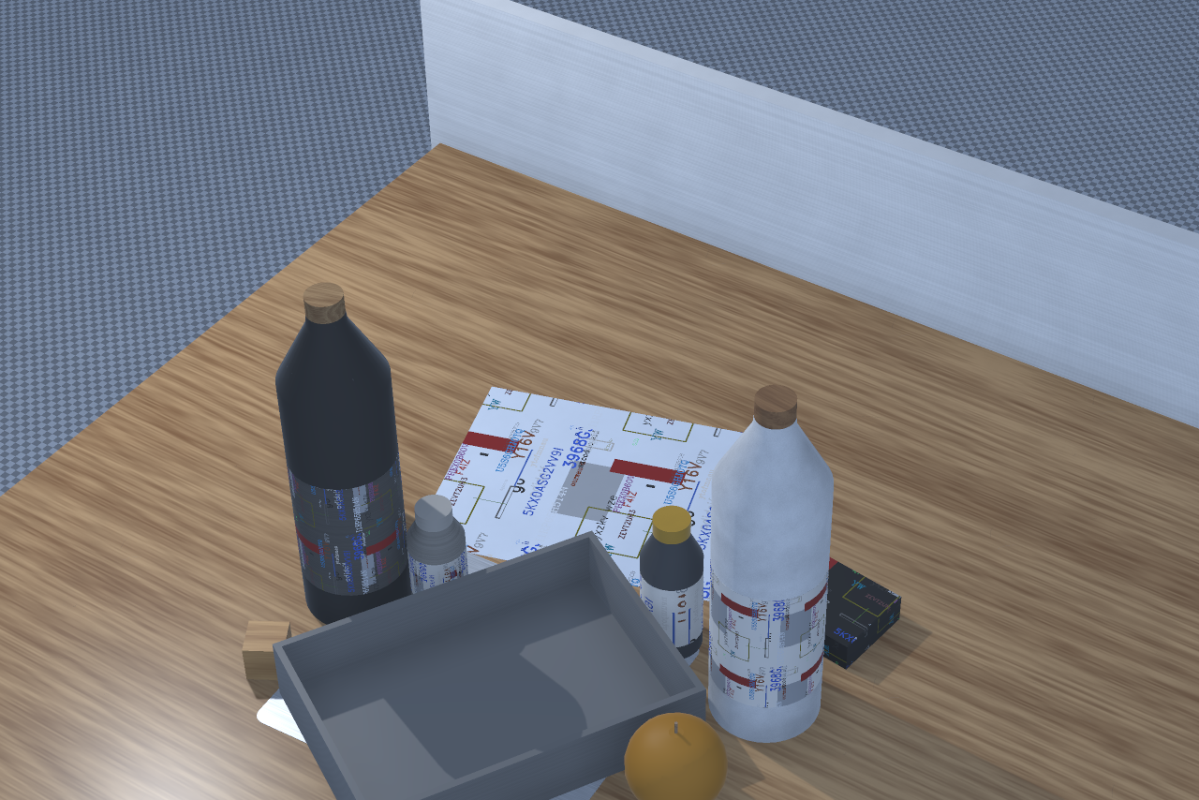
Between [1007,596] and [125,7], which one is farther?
[125,7]

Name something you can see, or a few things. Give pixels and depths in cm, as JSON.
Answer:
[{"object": "bin", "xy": [487, 682], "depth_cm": 187.9}, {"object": "block", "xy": [262, 647], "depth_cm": 187.2}]

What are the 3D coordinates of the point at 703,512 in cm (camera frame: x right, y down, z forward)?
(8.9, 9.6, 202.8)

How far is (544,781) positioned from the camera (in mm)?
1776

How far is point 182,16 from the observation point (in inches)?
150.79

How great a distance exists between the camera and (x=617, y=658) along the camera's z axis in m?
1.897

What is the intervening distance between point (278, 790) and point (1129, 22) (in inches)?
94.87

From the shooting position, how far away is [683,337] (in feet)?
7.247

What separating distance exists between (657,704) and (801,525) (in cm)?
19.9

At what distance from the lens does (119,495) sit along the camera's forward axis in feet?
6.756

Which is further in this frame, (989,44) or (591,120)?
(989,44)

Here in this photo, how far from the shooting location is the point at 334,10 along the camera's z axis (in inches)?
150.96

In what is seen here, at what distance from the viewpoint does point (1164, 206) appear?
338.6 centimetres

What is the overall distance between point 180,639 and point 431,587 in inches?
8.45

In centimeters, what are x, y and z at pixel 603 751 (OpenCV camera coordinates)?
(0.3, 26.4, 178.7)

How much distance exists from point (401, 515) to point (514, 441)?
0.232m

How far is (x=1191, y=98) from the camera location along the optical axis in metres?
3.594

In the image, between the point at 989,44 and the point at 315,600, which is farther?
the point at 989,44
